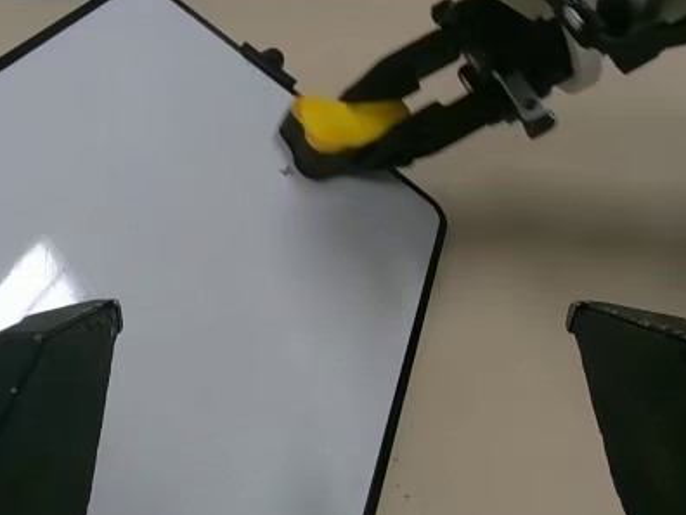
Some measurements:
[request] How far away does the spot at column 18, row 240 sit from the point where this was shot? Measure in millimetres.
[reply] 197 mm
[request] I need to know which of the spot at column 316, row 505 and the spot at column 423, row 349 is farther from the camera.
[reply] the spot at column 423, row 349
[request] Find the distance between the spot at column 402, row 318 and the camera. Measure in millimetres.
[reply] 287 mm
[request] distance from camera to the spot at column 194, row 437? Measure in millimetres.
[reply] 197 mm
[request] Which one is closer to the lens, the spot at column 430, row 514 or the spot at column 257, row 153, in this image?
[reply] the spot at column 430, row 514
